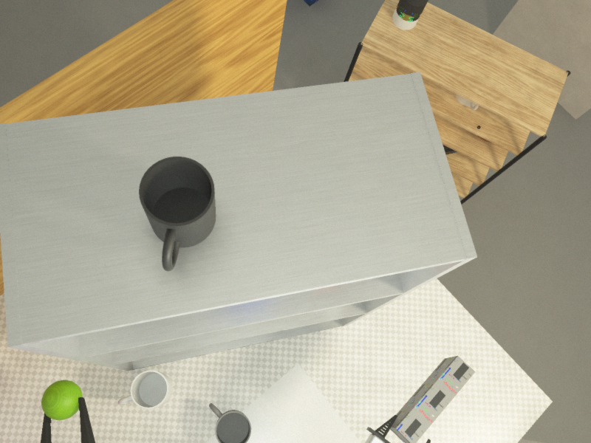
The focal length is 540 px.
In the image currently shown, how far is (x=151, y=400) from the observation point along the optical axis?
48.32 inches

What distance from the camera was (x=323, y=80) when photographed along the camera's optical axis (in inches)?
93.23

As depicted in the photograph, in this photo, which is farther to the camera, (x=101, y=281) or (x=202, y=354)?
(x=202, y=354)

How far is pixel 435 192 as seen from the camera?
665mm

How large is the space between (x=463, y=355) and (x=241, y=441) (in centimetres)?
57.9

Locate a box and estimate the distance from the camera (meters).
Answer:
(431,399), 0.977 meters

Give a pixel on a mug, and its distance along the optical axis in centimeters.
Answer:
(231, 426), 123.2 centimeters

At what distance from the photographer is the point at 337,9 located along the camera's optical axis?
2489mm

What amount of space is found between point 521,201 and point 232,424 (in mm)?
1641

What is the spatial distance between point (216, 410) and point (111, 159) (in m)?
0.735

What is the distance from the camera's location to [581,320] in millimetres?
2187

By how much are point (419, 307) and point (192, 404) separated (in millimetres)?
600

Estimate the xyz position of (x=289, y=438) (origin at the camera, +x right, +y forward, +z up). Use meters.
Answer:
(-0.014, 1.243, -0.497)

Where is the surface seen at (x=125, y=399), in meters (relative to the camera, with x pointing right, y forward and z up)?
(-0.358, 1.140, -0.375)

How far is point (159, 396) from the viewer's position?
1232mm

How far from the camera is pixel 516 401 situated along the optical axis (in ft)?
4.376

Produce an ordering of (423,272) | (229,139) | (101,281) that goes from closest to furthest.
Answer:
(101,281), (229,139), (423,272)

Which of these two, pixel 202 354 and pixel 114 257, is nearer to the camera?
pixel 114 257

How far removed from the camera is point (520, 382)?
1.348 metres
